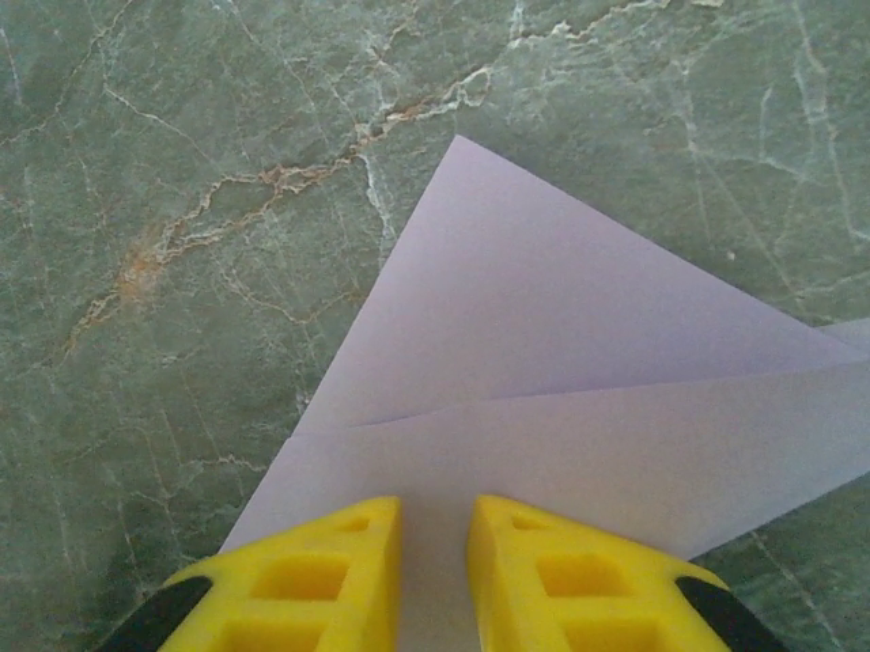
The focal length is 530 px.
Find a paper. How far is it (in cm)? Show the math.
Location: (681, 413)
Opposite edges: (354, 325), (729, 538)
Span in the image = sqrt((729 - 354)^2 + (538 - 325)^2) = 431 px
True span ≈ 7.0 cm
Depth = focal length * true span / span in the image = 530 * 7.0 / 431 = 8.6 cm
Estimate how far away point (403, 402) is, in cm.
9.6
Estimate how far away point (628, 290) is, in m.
0.082
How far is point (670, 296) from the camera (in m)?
0.080
